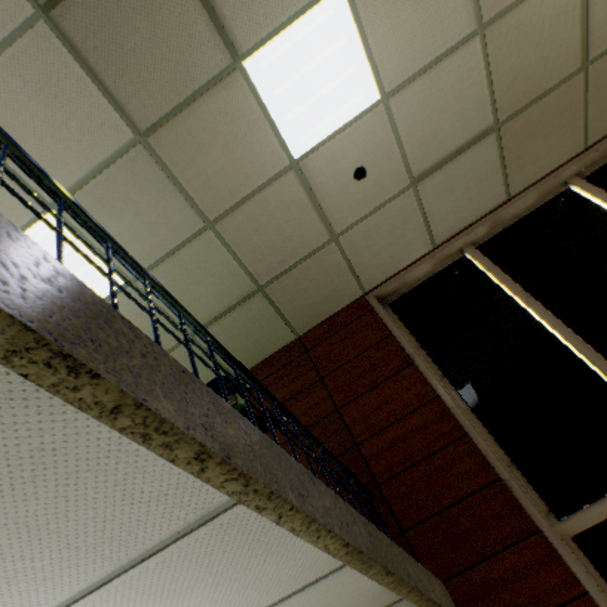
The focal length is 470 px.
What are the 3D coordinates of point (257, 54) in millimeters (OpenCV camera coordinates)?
(-385, -1975, 4127)

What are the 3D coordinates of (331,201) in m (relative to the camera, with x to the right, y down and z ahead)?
(0.28, -1.03, 5.15)

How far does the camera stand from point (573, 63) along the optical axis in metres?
5.24

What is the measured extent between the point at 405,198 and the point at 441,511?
3282 mm

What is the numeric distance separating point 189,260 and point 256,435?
3.60 meters

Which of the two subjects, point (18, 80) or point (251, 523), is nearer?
point (251, 523)

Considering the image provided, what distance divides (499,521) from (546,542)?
1.19 feet

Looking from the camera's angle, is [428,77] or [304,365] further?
[304,365]

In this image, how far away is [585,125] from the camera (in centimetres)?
578

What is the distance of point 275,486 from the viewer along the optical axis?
4.80 feet

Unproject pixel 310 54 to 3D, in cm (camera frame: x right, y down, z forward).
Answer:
(5, -204, 428)

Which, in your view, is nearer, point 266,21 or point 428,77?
point 266,21

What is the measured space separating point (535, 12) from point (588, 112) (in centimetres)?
145

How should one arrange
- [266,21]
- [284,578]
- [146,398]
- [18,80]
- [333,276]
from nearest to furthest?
[146,398]
[284,578]
[18,80]
[266,21]
[333,276]

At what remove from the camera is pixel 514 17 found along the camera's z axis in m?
4.74

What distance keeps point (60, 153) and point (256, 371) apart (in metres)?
3.28

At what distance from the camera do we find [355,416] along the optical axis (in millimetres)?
5028

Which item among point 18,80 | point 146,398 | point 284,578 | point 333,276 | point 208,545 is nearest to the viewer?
point 146,398

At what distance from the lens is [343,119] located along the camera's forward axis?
4.70 metres

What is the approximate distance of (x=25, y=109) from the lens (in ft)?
12.3

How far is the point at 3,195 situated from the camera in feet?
13.1

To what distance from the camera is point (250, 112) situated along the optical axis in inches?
171

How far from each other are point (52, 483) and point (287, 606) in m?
1.67
